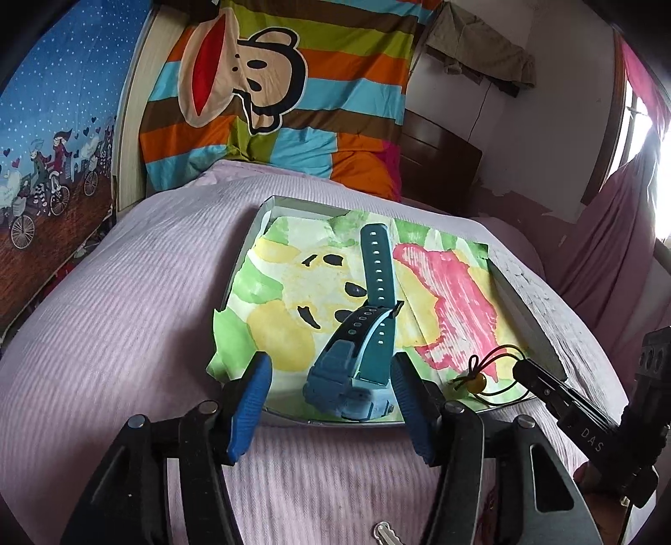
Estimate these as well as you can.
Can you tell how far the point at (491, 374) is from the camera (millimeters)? The depth is 216 mm.
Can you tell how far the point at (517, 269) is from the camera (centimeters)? It's 40.5 cm away.
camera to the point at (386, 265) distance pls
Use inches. Maybe 5.5 in.
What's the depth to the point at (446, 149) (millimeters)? About 1345 mm from the camera.
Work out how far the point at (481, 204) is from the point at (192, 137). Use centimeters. My estimate is 168.4 cm.
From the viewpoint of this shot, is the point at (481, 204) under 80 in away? yes
